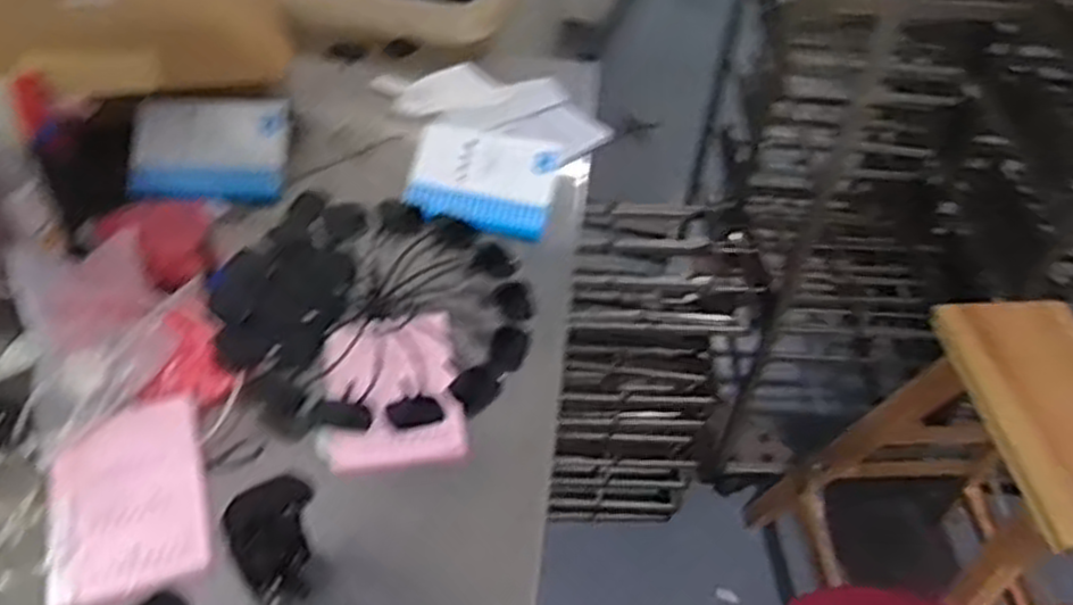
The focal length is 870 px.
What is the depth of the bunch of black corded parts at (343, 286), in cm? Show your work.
Edge pixels: (210, 311), (534, 311)
Physical span ~ 34.9 cm
Apparent span = 534 - 210 = 324 px
Depth = focal length * physical span / apparent span = 870 * 34.9 / 324 = 93.7 cm
